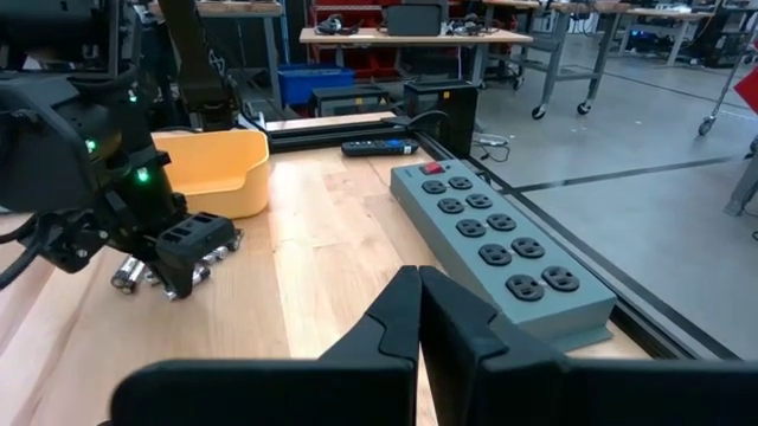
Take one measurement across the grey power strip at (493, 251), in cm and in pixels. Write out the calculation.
Real span: about 32.0 cm
Endpoints: (398, 168), (597, 341)
Apparent span = sqrt((597 - 398)^2 + (341 - 168)^2) = 264 px
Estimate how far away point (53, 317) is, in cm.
36.3
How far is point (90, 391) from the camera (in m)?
0.300
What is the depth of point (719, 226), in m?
1.943
